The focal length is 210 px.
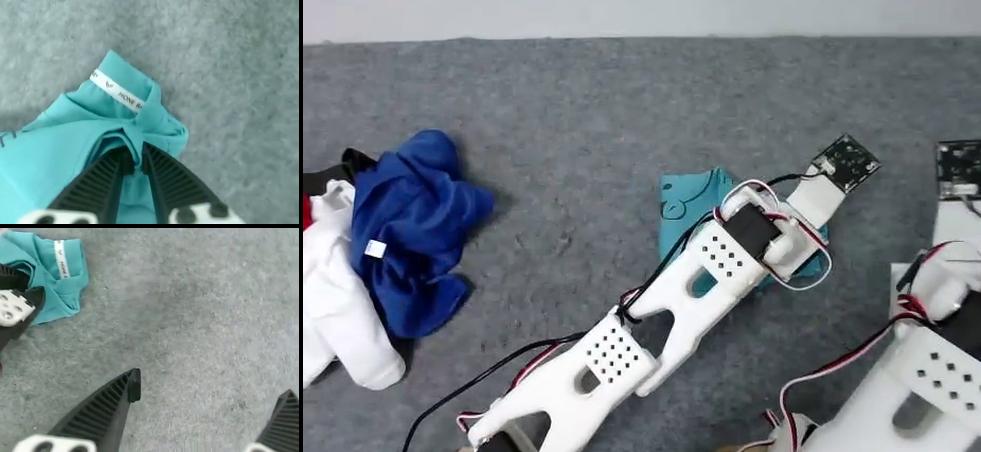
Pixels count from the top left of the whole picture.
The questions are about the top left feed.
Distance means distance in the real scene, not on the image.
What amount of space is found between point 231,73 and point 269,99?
0.038m

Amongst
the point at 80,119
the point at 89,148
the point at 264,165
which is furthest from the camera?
the point at 264,165

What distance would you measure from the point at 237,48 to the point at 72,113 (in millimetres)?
148

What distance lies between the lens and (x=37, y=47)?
18.6 centimetres

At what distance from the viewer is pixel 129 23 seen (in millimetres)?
189

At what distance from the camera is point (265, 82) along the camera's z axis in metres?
0.181

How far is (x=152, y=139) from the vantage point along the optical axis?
0.146m

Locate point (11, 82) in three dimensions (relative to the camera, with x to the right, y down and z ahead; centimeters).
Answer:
(-11.8, -2.6, 18.2)

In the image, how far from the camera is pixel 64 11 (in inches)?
7.50

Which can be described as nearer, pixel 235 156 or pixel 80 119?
pixel 80 119

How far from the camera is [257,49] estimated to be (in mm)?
185

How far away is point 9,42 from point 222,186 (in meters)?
0.220

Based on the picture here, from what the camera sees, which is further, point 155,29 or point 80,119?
point 155,29

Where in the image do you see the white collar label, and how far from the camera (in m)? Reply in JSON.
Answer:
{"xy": [116, 91], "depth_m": 0.152}

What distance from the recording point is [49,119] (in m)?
0.153

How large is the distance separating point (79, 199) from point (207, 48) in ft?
0.515

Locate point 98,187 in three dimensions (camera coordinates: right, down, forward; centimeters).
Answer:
(-2.2, 3.2, 9.1)

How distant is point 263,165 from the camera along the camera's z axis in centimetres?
17.1
